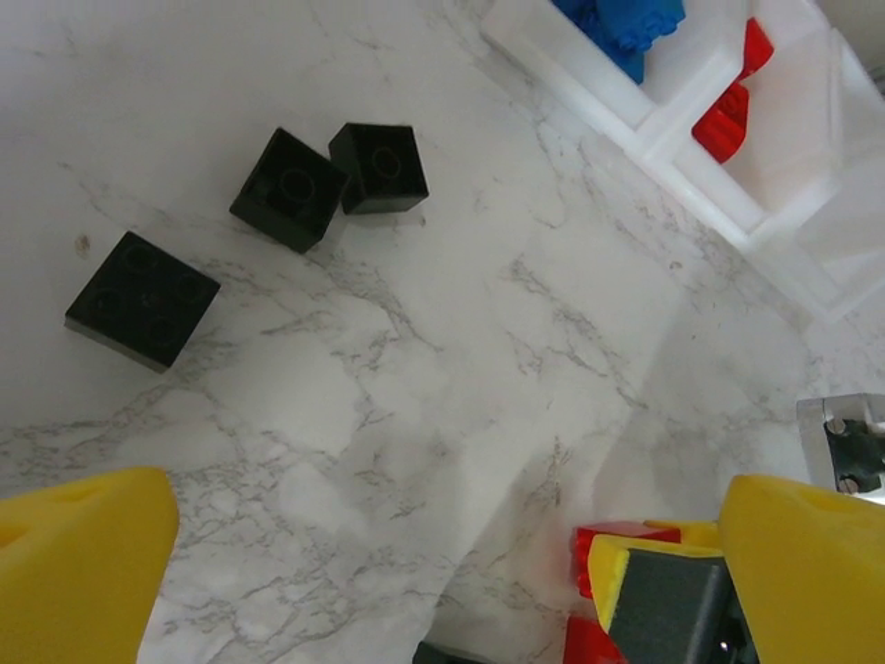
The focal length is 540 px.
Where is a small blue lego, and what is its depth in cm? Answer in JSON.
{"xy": [634, 24], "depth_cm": 29.0}
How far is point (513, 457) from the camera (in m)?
0.259
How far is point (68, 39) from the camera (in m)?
0.182
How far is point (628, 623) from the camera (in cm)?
20.2
